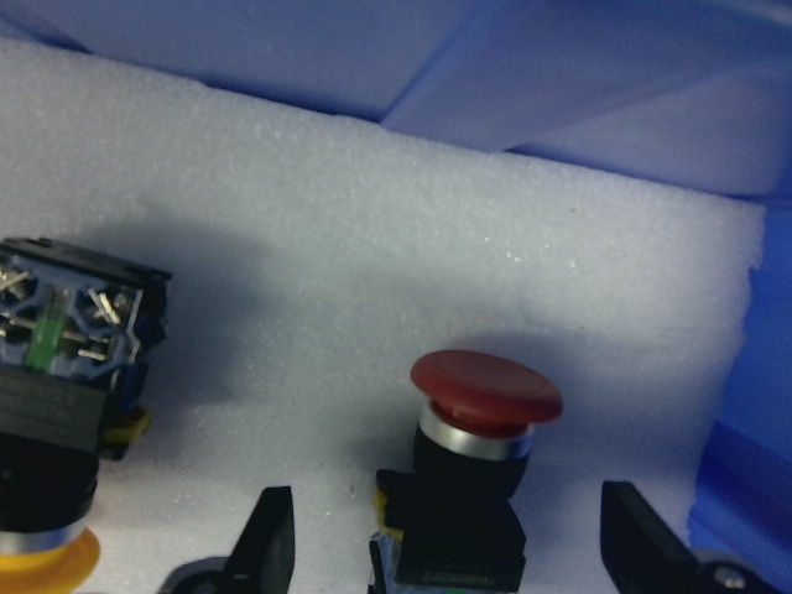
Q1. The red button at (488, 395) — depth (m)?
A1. 0.14m

